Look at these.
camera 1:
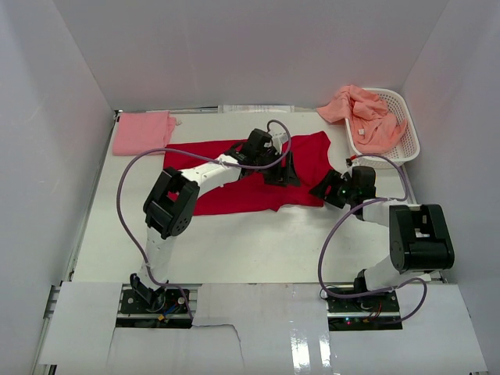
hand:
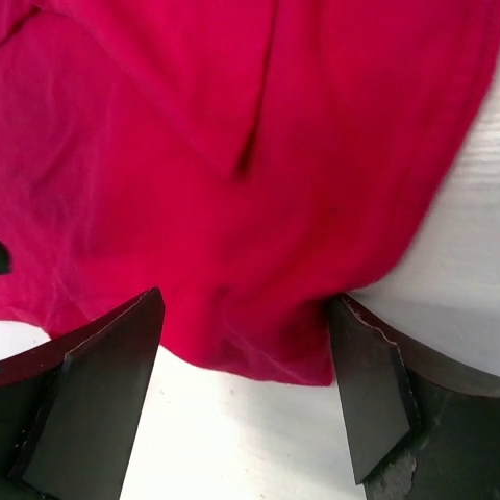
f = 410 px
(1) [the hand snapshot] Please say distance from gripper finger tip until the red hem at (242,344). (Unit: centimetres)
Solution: 2.3 cm
